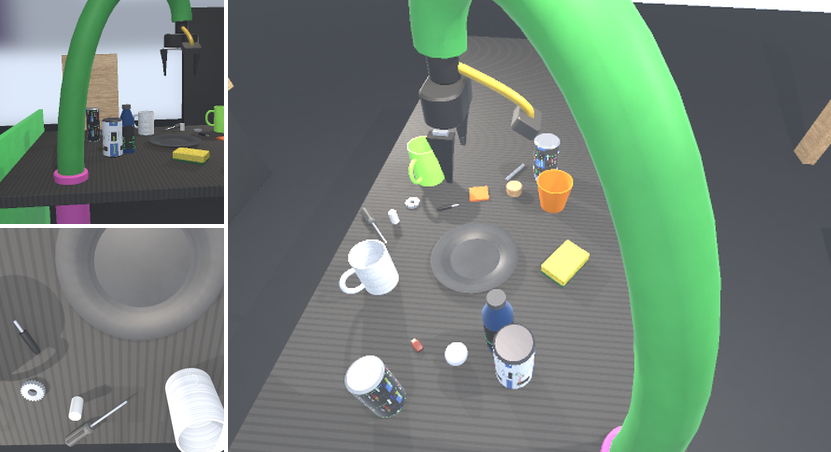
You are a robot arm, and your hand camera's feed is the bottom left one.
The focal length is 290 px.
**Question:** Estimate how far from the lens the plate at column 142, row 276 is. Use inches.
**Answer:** About 13.2in.

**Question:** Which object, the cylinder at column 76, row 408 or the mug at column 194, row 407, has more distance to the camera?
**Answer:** The cylinder.

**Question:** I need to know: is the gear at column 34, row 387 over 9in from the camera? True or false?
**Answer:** True.

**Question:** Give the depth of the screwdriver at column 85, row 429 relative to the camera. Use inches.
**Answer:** About 17.9in.

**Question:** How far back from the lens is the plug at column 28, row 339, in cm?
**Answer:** About 37.8cm.

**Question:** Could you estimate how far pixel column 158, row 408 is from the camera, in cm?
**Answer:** About 45.2cm.

